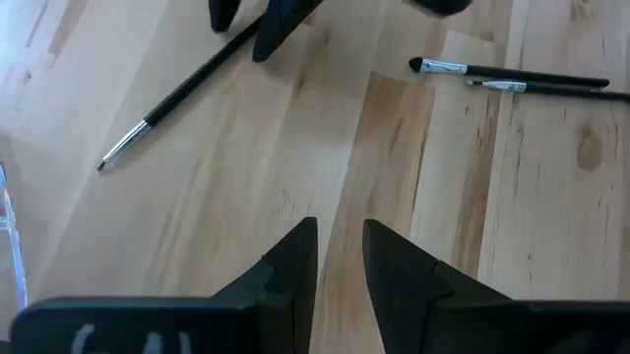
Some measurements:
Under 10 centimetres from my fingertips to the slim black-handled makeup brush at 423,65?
No
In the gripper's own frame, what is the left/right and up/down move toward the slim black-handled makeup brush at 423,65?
5.8 centimetres to the right, then 5.5 centimetres up
